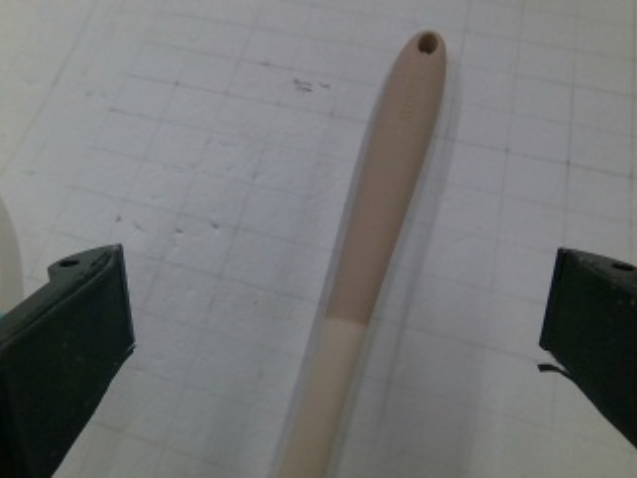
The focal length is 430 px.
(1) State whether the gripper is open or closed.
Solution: The gripper is open.
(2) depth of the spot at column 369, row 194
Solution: 15.3 cm
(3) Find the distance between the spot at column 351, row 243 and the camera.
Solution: 14.8 cm
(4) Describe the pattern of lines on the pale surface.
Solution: A faint grid
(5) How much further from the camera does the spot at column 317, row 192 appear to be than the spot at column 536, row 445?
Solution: 3.2 cm
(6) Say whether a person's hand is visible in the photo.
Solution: No, no hand is visible.
